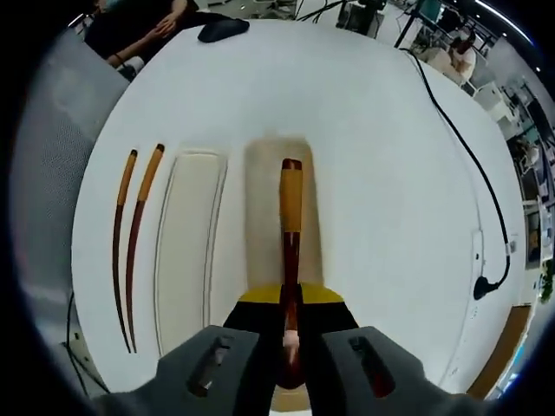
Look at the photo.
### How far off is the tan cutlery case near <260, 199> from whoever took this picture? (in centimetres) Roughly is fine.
14

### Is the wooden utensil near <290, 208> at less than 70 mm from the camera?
Nope

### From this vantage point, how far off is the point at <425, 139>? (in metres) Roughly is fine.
0.18

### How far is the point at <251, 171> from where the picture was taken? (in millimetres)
151

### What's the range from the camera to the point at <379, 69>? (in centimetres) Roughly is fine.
22

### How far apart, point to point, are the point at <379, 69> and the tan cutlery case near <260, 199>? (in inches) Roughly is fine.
12

